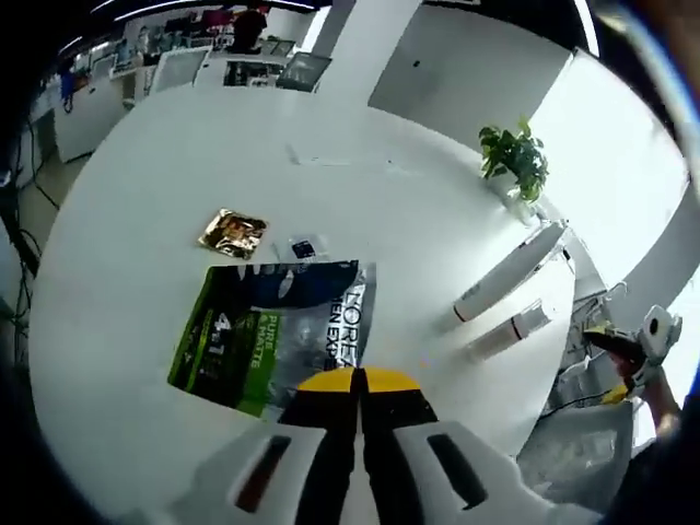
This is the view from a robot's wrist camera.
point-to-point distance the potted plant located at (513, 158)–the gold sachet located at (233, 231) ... 982 mm
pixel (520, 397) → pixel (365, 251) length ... 330 mm
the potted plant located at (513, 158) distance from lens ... 695 mm
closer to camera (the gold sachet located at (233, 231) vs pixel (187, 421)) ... pixel (187, 421)
